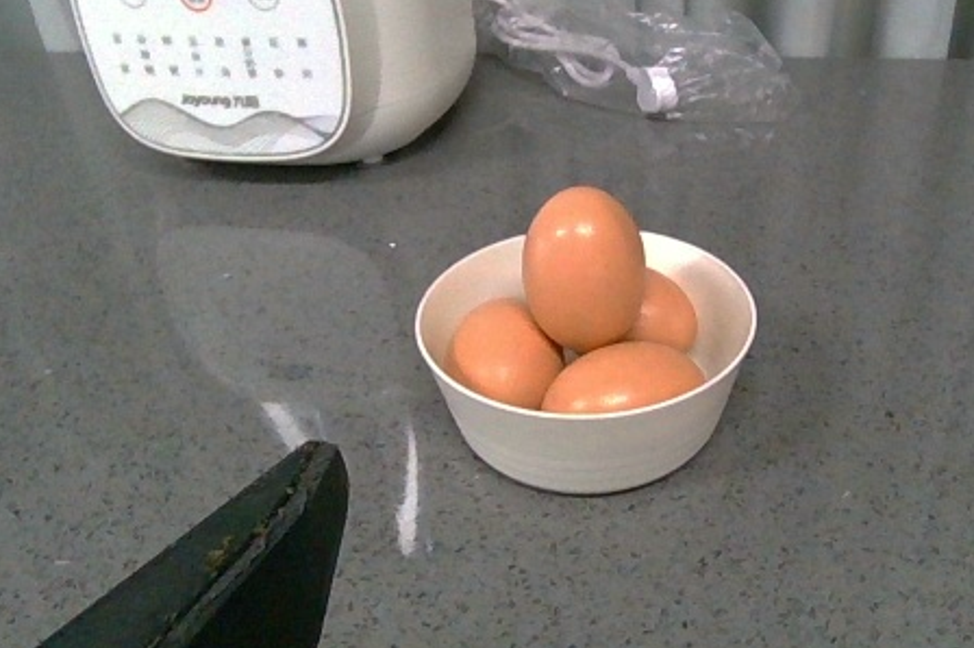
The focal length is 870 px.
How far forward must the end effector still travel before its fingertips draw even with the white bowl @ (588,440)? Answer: Something like 12.7 cm.
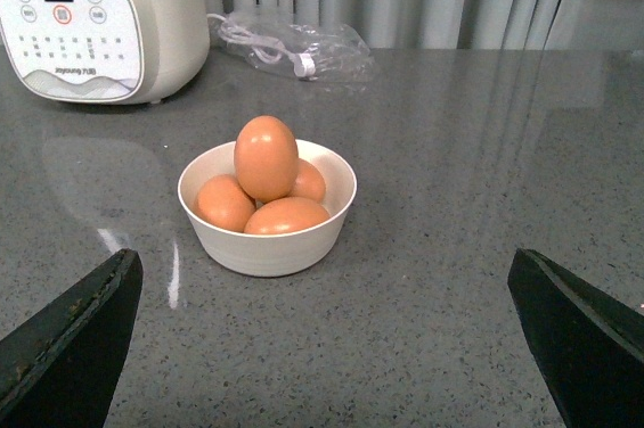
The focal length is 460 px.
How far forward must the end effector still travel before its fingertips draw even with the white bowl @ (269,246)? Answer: Something like 12.6 cm.
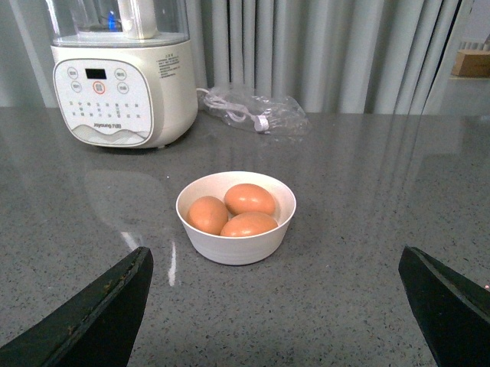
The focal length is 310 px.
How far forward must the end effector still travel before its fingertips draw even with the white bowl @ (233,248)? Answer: Something like 12.6 cm.
